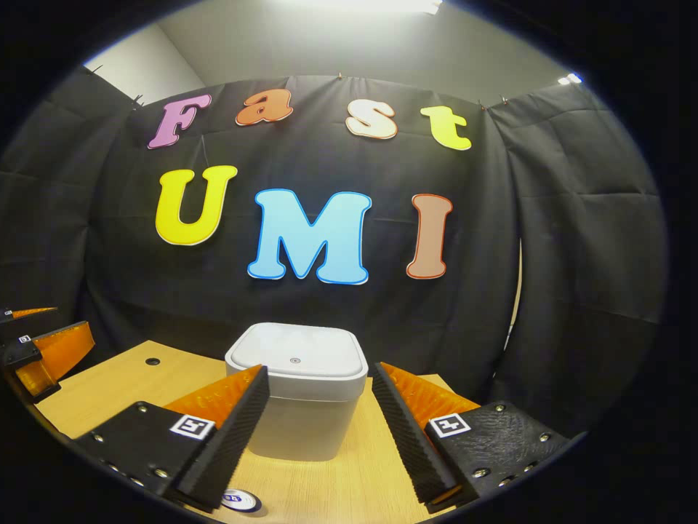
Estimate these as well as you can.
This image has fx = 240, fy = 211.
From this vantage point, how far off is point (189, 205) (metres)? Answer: 0.599
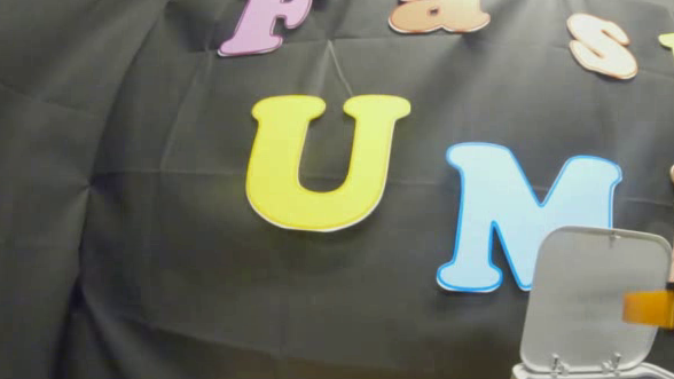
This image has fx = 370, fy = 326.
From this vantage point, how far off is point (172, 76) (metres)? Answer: 0.927
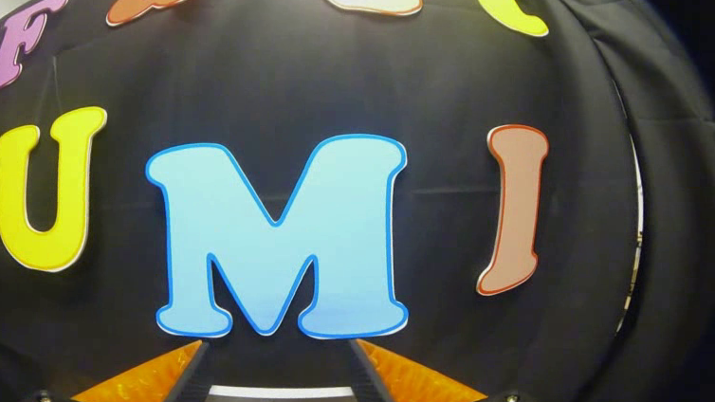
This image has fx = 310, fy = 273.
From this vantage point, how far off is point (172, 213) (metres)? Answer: 0.325
